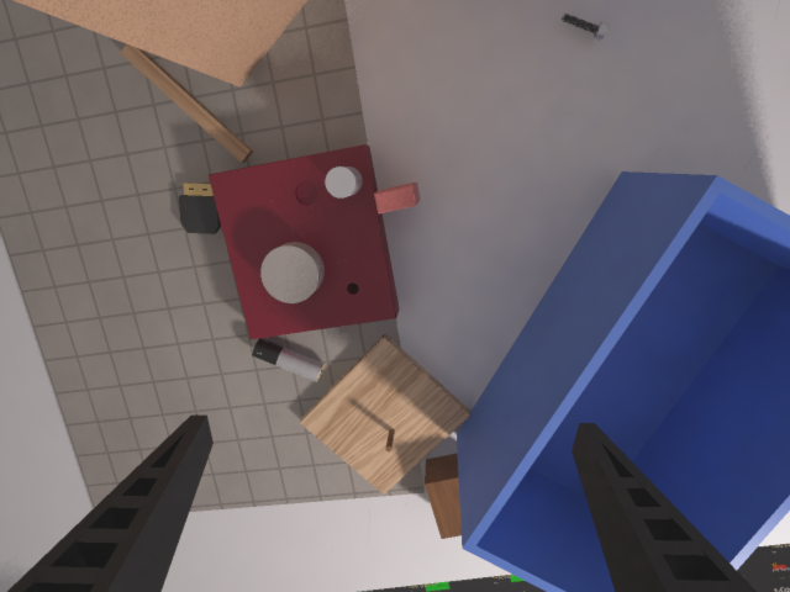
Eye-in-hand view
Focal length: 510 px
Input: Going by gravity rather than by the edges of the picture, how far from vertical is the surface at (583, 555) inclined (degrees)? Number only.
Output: 0
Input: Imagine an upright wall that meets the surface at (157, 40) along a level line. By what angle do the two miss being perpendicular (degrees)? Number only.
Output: 90
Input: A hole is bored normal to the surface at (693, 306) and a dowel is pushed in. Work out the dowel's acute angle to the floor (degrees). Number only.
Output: 90
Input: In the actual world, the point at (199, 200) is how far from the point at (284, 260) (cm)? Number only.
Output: 8
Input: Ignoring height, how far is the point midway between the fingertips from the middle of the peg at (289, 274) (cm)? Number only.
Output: 8
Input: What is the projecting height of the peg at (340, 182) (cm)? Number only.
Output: 3
